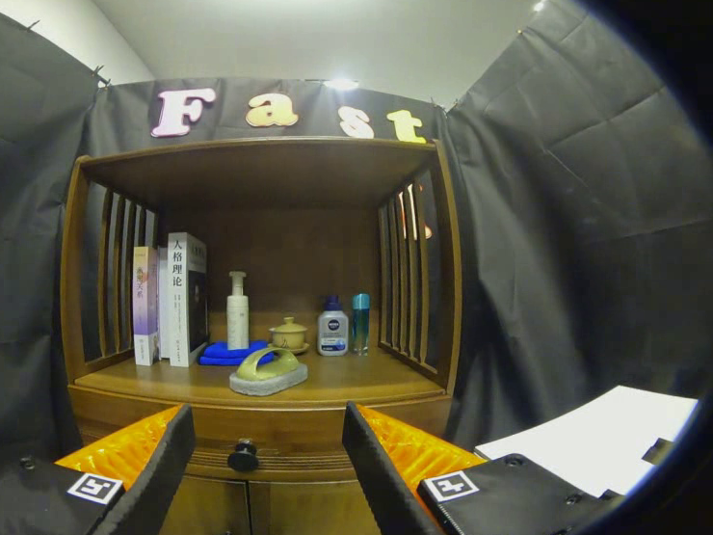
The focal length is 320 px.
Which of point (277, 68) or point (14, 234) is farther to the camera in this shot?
point (277, 68)

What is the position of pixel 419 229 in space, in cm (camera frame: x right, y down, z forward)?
(10.7, -7.1, 51.6)

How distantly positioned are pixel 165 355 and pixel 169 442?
1.595 ft

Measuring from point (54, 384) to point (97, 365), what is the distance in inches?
21.61

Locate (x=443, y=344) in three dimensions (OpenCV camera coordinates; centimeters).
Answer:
(12.3, 11.5, 40.7)

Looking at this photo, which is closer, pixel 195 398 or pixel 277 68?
pixel 195 398

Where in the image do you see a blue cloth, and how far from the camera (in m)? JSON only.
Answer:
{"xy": [227, 353], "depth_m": 0.501}

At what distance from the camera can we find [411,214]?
56.2 centimetres

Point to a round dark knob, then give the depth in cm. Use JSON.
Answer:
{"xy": [244, 454], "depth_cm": 29.7}

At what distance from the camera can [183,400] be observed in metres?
0.314

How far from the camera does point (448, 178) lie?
0.422 m

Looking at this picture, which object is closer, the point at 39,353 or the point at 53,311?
the point at 39,353

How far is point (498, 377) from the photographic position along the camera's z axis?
3.302 ft

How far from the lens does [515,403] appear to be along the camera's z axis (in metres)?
0.908

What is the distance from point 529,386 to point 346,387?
2.690ft

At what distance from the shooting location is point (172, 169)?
0.412 metres

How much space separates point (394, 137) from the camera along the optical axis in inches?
54.70

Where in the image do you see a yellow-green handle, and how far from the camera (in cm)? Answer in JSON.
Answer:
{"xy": [268, 373], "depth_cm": 37.9}

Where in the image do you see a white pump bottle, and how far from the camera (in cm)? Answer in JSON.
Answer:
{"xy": [236, 311], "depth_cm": 56.5}

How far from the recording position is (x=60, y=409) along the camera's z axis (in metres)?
0.534

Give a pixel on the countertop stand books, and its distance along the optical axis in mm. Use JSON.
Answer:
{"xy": [178, 306], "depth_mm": 462}

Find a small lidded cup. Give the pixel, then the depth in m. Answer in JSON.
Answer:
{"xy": [289, 334], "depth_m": 0.589}

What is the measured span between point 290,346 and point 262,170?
1.245 feet
